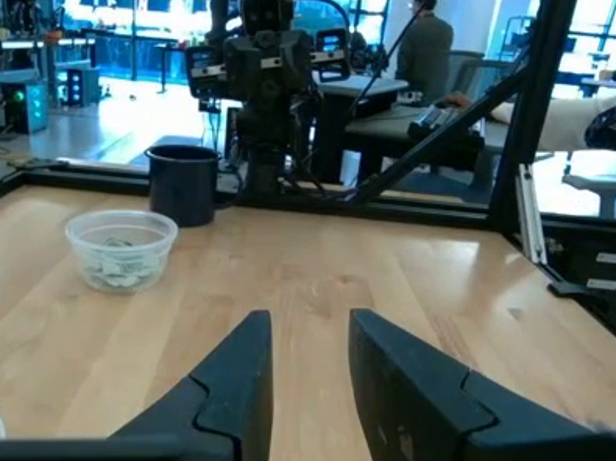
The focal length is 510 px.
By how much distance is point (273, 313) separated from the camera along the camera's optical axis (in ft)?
1.49

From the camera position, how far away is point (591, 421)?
377 mm

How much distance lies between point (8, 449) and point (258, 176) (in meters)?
0.71

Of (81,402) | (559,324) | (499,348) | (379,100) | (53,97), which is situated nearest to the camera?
(81,402)

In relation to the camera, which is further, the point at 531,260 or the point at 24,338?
the point at 531,260

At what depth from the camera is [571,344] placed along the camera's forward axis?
1.543ft

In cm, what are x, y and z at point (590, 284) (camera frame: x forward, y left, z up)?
(83.9, -44.3, -8.6)

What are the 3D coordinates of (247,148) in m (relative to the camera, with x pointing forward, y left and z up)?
(0.724, 0.090, 0.118)

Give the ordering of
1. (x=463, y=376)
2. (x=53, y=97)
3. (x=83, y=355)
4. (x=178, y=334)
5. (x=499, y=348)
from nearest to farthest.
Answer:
1. (x=463, y=376)
2. (x=83, y=355)
3. (x=178, y=334)
4. (x=499, y=348)
5. (x=53, y=97)

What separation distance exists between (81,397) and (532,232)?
61.0 cm

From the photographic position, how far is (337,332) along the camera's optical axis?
433mm

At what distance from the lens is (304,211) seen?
0.76 metres

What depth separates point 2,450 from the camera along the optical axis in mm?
33

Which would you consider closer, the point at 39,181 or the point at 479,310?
the point at 479,310

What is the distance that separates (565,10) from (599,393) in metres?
0.51

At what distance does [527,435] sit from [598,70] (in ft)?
16.47

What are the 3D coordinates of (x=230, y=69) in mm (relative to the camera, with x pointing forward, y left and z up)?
(549, 87, 177)

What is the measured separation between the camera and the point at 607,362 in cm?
45.2

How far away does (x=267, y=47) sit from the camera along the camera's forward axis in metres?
0.56

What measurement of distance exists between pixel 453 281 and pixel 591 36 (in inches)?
178.64

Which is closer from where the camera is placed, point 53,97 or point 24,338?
point 24,338

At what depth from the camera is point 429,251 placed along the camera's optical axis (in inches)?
26.12

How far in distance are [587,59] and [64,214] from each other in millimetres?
4702
